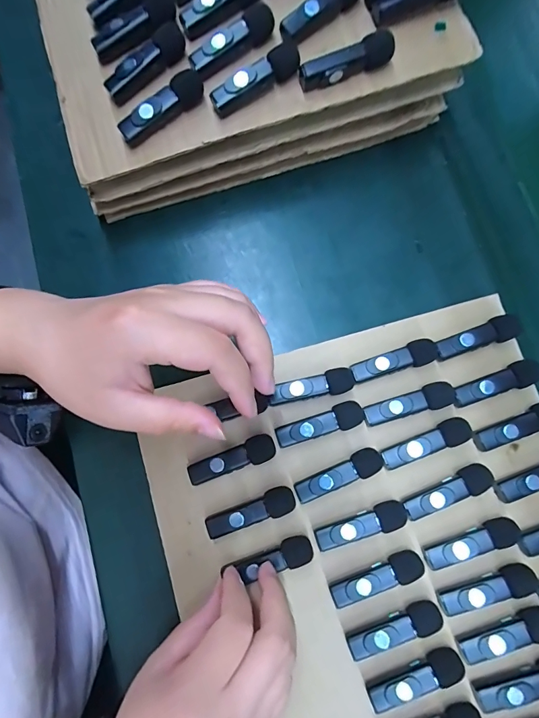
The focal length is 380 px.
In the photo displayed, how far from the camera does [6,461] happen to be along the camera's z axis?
0.336 metres

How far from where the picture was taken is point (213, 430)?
0.195 metres

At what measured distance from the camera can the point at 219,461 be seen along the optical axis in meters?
0.273

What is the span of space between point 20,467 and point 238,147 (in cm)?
32.2

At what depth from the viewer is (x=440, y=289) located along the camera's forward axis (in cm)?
30.3

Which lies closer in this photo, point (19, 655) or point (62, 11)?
point (19, 655)

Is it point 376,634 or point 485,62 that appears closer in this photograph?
point 376,634

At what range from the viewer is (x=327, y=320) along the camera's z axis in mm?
302

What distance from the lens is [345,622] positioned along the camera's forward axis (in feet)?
0.882

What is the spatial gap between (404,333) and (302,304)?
82 millimetres

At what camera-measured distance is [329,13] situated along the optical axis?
0.870 ft

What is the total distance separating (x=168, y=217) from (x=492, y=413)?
0.991 feet

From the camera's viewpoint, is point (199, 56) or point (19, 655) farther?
point (199, 56)

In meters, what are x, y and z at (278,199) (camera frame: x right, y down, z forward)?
(0.008, -0.137, 0.327)

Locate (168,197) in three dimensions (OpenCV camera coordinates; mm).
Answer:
(-83, -132, 314)

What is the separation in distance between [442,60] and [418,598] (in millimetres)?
373

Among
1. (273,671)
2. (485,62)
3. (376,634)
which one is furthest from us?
(485,62)

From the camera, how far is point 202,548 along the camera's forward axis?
0.276 m

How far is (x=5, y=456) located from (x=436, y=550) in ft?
1.183

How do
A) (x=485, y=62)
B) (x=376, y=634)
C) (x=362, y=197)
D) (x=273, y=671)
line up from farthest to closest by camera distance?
1. (x=485, y=62)
2. (x=362, y=197)
3. (x=376, y=634)
4. (x=273, y=671)

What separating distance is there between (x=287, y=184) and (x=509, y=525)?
310mm

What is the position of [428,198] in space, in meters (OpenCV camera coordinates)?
(0.131, -0.133, 0.316)

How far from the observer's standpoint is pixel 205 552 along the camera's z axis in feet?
0.903
